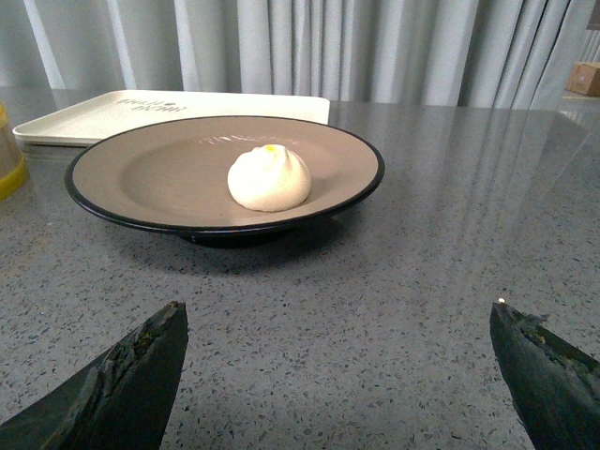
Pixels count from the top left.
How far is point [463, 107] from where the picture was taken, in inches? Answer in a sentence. From the lens, point [463, 107] is about 26.7 inches away.
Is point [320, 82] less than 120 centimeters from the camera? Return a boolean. true
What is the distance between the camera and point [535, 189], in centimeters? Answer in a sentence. Point [535, 189] sits 36.3 centimeters from the camera.
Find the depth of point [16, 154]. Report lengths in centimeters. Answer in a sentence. From the lens, point [16, 154] is about 33.9 centimeters away.
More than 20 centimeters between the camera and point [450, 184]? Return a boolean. true
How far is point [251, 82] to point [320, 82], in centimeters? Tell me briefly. Straight-line distance, point [251, 82] to point [320, 82]: 12.8 centimeters.
